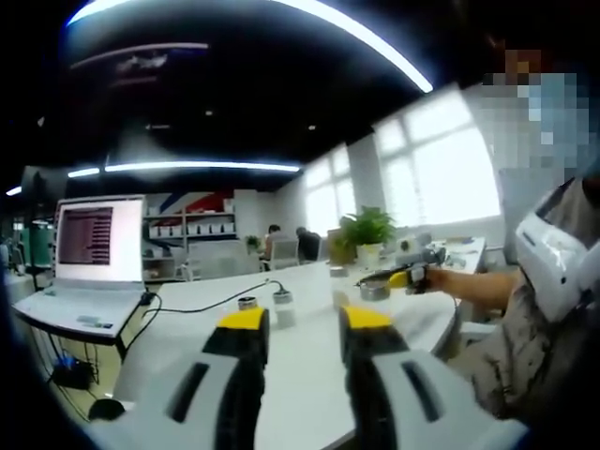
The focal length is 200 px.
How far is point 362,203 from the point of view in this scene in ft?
10.774

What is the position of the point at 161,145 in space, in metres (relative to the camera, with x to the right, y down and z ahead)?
(-2.736, -1.458, 2.790)

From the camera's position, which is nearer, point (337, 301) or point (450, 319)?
point (450, 319)

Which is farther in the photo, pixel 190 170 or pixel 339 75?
pixel 190 170

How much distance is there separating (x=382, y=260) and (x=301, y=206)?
12.607ft

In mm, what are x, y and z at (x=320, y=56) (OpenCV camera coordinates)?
(177, -1966, 1711)

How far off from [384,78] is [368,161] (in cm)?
145.5

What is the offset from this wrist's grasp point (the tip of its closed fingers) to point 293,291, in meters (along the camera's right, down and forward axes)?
(-0.045, 0.237, 0.661)

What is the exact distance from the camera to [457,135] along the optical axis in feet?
5.758

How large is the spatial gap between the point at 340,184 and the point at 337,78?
81.23 inches

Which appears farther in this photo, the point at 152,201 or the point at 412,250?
the point at 152,201

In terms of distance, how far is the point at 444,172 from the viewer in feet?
6.583

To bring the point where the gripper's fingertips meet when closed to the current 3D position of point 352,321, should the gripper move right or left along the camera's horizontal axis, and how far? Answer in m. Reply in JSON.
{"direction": "right", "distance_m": 0.027}

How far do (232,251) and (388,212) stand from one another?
2305 mm

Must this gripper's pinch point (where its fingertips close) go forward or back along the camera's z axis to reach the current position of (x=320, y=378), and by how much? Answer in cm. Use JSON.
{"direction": "forward", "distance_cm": 10.6}

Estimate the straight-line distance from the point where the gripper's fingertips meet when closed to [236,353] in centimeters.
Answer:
6.1

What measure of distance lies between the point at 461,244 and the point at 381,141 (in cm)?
221.2

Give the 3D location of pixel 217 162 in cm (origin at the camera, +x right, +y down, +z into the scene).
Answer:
(-173.6, -117.3, 346.4)

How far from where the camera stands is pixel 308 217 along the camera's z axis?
473.1 centimetres

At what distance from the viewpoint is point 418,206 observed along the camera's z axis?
2389 mm

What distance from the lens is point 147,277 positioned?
3.607 m

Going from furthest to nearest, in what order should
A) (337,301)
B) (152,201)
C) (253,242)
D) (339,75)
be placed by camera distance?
(152,201) > (253,242) > (339,75) > (337,301)

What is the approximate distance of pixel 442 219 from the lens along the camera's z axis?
6.839 ft

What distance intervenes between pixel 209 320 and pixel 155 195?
5.480 metres

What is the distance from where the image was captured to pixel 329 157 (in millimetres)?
3989

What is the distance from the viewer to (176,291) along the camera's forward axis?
0.785 metres

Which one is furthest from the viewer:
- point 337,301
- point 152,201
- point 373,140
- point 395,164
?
point 152,201
